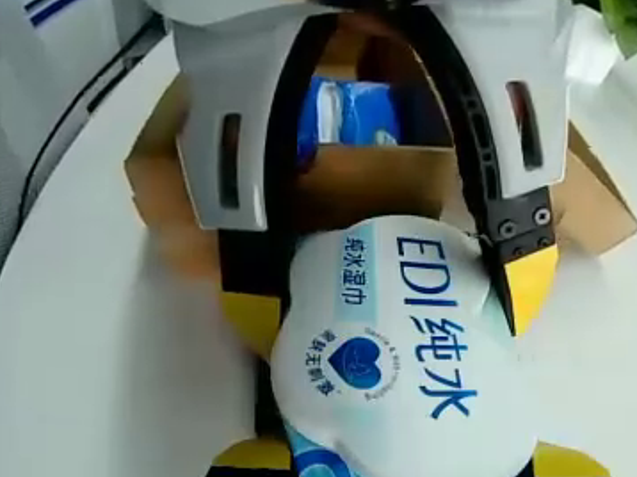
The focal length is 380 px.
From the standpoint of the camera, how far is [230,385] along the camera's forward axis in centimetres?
17.9

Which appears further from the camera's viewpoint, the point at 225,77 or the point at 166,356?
the point at 166,356

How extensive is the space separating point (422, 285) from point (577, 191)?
11.6 centimetres

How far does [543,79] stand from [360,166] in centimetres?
9.0

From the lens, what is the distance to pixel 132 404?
0.17 metres

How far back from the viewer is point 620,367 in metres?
0.17

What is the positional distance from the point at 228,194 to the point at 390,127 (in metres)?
0.14

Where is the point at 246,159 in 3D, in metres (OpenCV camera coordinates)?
(-0.020, -0.022, 0.101)

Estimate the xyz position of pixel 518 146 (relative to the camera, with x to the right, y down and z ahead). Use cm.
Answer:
(5.2, -2.6, 8.8)

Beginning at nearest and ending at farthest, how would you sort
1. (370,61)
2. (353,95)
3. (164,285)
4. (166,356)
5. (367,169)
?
1. (367,169)
2. (166,356)
3. (164,285)
4. (353,95)
5. (370,61)

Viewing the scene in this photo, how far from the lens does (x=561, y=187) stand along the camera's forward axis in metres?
0.16

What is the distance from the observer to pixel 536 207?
0.10m

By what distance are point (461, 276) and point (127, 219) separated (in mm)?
237

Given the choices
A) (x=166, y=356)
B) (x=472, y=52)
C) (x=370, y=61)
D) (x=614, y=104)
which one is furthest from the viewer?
(x=614, y=104)

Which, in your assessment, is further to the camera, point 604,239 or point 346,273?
point 604,239

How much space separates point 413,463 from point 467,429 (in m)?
0.02

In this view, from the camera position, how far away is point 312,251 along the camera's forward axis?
0.423 ft

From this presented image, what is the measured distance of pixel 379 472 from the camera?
0.242 feet

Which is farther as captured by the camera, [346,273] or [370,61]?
[370,61]

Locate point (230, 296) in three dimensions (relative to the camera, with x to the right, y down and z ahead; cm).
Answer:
(-3.0, 1.9, 12.3)

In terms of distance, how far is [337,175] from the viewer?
0.531ft

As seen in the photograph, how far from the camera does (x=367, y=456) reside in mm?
77

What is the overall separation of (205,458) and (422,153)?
174mm
